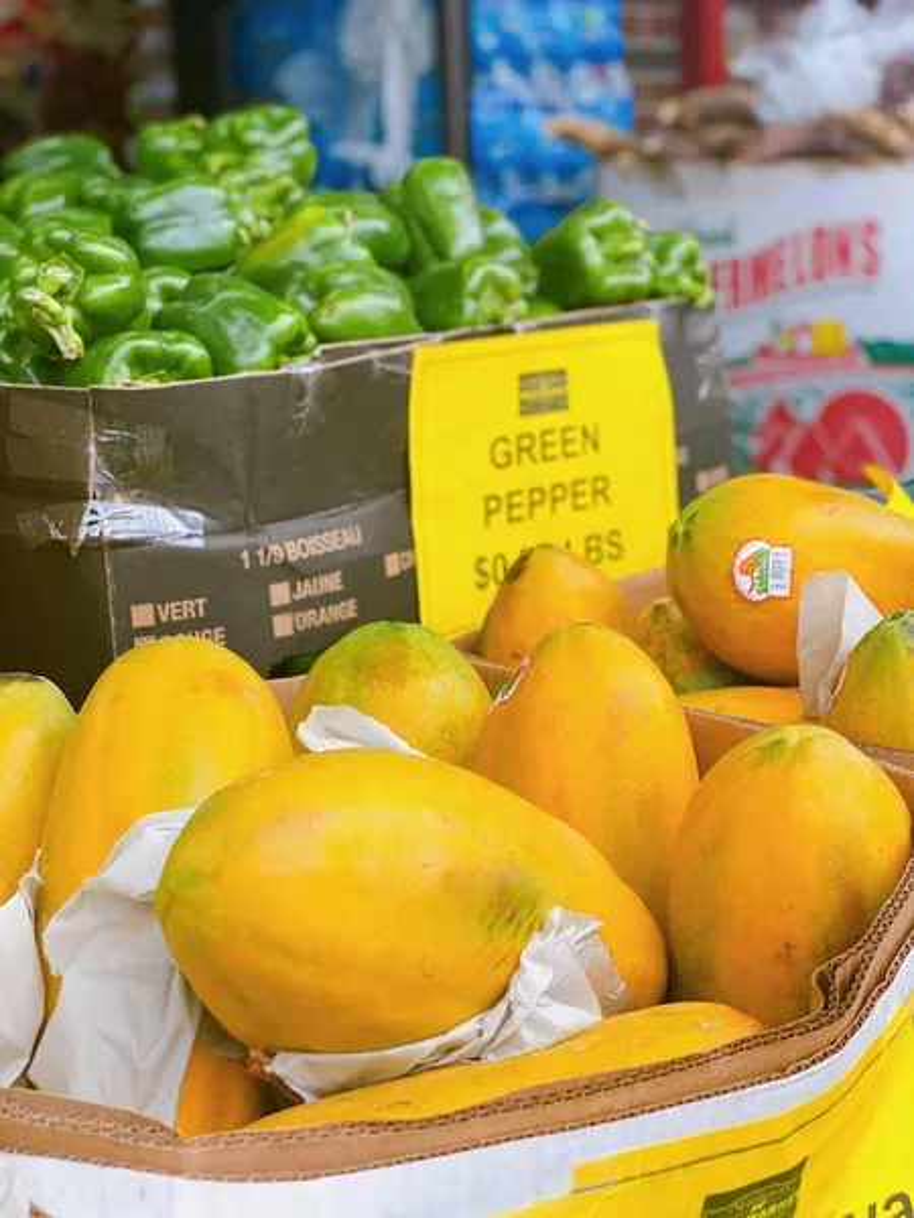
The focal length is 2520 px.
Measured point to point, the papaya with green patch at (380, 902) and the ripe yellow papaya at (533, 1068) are 0.1 m apart.
